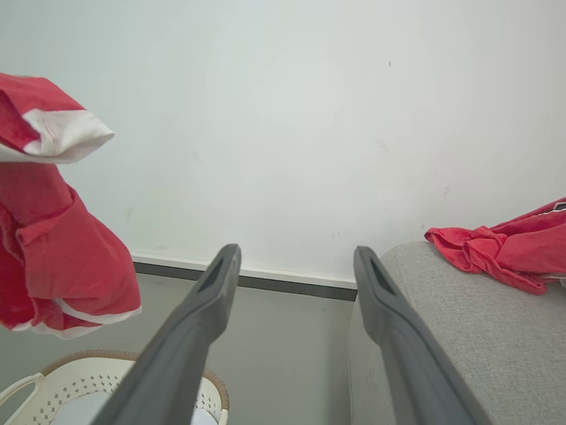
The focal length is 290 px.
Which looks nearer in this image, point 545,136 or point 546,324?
point 546,324

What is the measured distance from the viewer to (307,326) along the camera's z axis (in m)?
0.719

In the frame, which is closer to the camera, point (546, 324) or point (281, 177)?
point (546, 324)

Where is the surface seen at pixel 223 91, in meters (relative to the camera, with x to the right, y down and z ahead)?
(-0.126, -0.255, 0.638)

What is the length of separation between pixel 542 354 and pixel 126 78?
2.725 feet

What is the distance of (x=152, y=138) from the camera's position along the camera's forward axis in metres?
0.706

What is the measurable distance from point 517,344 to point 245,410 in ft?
1.574

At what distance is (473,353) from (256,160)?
560 millimetres

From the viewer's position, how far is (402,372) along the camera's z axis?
0.199 ft

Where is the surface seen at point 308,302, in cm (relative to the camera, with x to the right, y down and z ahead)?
(7.2, 25.4, 79.5)

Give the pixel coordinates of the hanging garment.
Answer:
[42,260]

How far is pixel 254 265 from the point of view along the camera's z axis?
81.2 cm

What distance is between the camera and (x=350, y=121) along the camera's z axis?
61.7 centimetres

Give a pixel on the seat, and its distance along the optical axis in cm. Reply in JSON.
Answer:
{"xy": [502, 343], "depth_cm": 25.2}

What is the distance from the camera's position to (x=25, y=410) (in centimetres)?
38.7

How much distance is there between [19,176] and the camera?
200 millimetres

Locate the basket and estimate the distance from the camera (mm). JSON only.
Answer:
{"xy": [94, 369], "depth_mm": 462}

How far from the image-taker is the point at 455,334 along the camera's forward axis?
10.87 inches

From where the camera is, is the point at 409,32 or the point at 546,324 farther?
the point at 409,32

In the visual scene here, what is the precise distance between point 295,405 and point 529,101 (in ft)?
2.481
